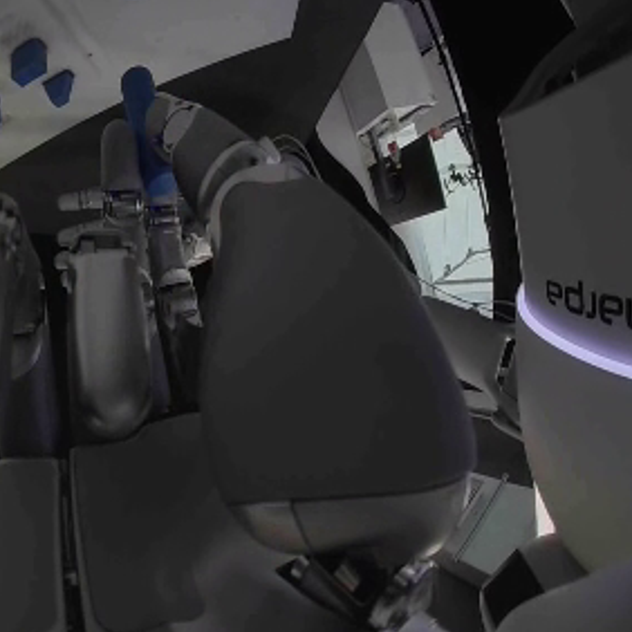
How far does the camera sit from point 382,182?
approx. 178.7 centimetres

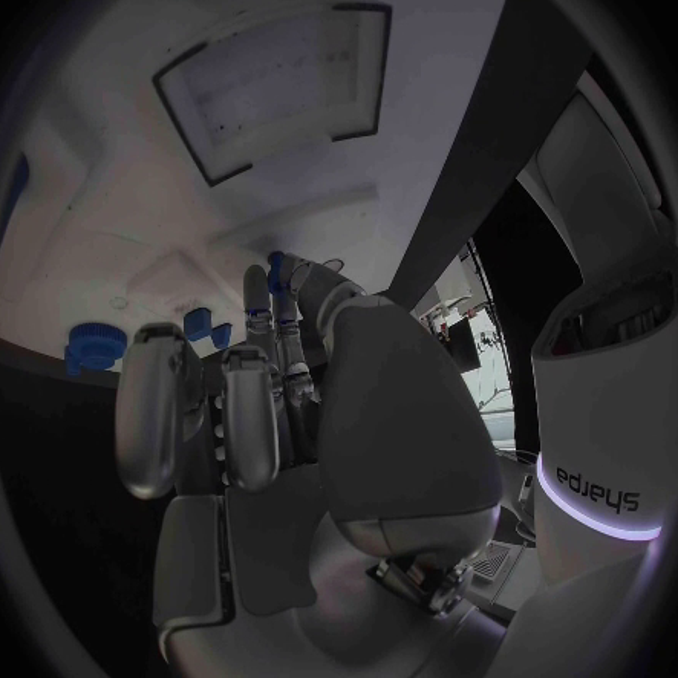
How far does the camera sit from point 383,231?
approx. 16.1 centimetres

